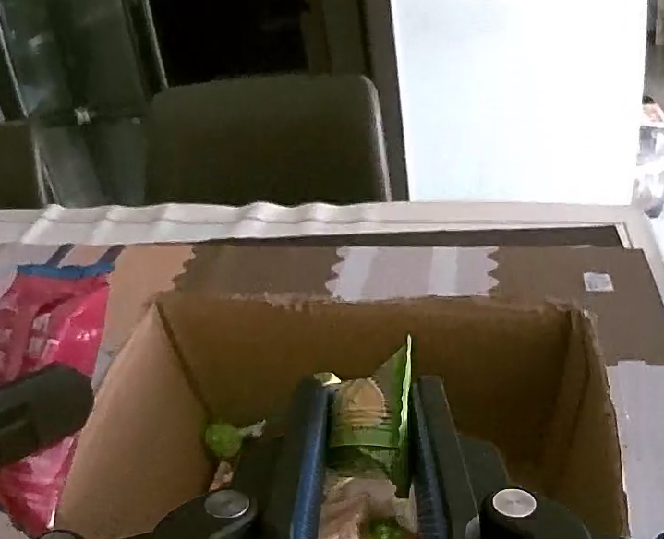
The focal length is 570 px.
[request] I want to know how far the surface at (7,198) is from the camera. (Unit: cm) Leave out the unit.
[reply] 85.9
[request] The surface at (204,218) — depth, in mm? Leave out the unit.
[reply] 691
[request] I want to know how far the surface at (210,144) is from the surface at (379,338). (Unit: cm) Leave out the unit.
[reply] 58.8
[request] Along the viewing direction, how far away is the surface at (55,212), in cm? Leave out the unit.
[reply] 78.1
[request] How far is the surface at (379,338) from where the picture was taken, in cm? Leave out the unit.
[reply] 29.1
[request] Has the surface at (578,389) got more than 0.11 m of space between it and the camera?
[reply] Yes.
